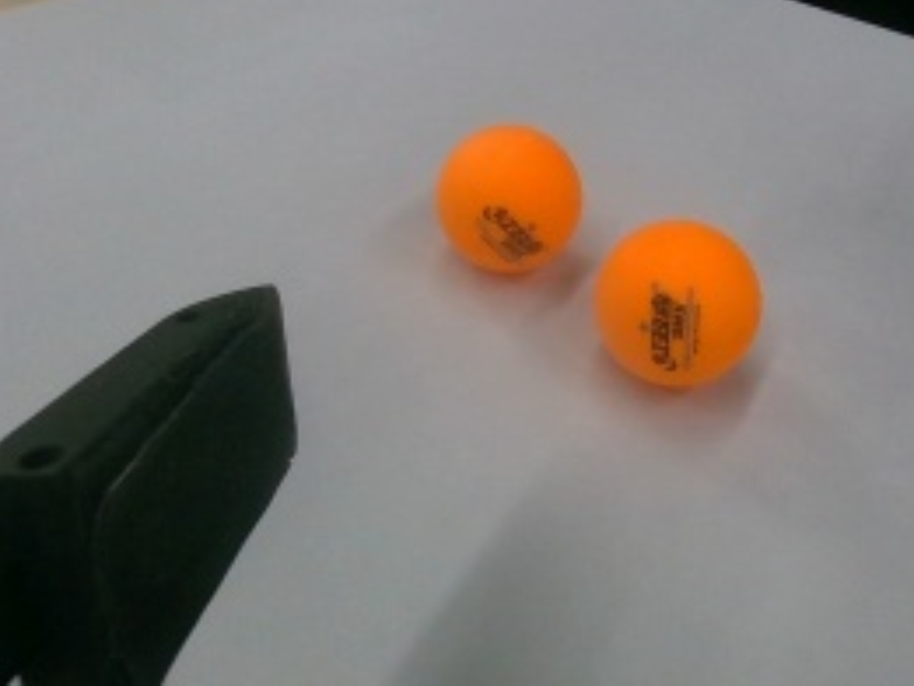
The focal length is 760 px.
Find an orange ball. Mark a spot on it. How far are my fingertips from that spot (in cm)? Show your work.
Where the fingertips would meet: at (632, 316), depth: about 11.4 cm
Orange ball: at (677, 299), depth: about 16.7 cm
Ahead = object depth - fingertip depth = 16.7 - 11.4 = 5.3 cm
Right of the fingertips: about 1.4 cm
Down from the fingertips: about 0.0 cm
Straight-line distance = sqrt(ahead^2 + right^2 + down^2) = sqrt(5.3^2 + 1.4^2 + 0.0^2) = 5.5 cm
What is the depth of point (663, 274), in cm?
16.9
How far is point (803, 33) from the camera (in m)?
0.369
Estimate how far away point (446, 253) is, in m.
0.220
